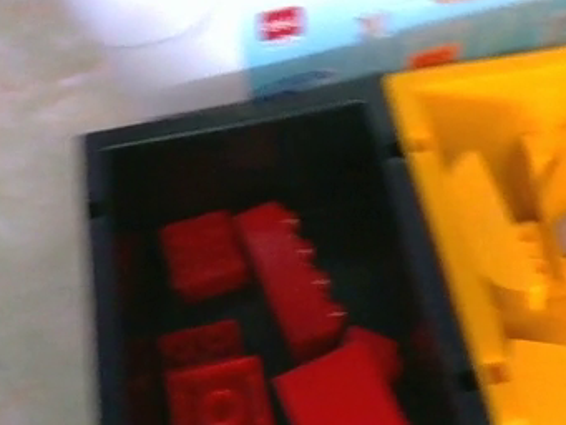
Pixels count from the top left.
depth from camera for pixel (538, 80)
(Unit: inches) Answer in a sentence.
Seen from the camera, pixel (538, 80) lies at a depth of 10.3 in.
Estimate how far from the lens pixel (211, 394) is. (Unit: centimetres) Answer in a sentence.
Pixel (211, 394) is at a depth of 23.8 cm.
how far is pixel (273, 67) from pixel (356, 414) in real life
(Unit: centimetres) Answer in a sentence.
Pixel (273, 67) lies at a distance from pixel (356, 414) of about 14.3 cm.
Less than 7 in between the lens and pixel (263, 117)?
no
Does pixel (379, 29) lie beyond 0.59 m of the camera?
no
